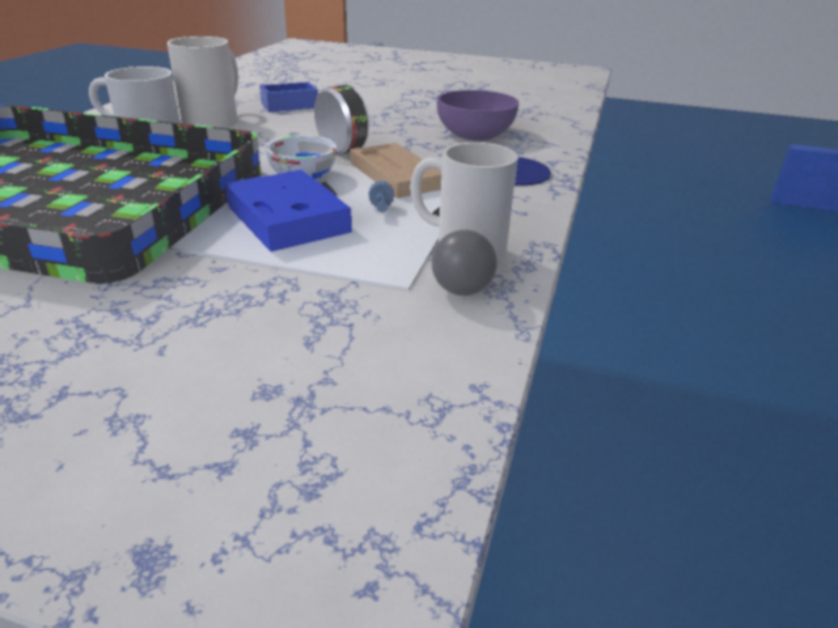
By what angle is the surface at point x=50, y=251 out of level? 90°
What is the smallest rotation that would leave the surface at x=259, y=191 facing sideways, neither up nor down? 90°
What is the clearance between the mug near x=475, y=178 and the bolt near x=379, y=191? 0.050m
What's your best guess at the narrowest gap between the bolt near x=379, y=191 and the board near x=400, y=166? 0.018m
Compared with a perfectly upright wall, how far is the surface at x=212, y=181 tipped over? 0°
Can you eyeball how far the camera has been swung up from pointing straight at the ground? 57°
